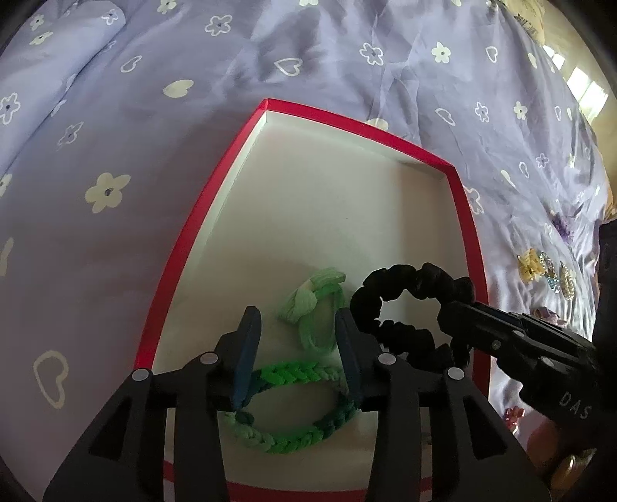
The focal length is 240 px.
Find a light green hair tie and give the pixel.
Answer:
[316,305]

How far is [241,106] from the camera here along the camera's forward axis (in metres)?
0.21

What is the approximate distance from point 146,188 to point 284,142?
0.411 feet

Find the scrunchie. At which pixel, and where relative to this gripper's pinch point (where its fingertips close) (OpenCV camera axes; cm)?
(408, 305), offset (7.9, 0.1, 2.2)

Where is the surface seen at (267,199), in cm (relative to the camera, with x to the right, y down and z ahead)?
(-2.2, -4.0, 17.0)

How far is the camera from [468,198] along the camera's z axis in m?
0.23

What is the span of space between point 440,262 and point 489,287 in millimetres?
70

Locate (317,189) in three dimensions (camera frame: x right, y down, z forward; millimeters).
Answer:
(15, -51, 183)

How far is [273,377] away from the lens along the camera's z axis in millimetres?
108

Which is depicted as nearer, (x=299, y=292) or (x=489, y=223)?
(x=299, y=292)

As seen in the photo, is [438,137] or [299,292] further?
[438,137]

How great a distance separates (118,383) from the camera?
92 millimetres

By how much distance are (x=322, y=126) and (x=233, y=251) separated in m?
0.15

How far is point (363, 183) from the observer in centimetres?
19.8

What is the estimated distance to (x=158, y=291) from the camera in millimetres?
101

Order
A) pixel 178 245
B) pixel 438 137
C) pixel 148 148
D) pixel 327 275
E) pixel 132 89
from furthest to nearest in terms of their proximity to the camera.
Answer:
pixel 438 137 → pixel 132 89 → pixel 148 148 → pixel 327 275 → pixel 178 245

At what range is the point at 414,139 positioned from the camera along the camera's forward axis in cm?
25.1

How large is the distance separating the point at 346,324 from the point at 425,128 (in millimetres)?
295

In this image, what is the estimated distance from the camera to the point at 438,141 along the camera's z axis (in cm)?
25.1

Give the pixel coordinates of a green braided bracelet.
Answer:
(297, 379)
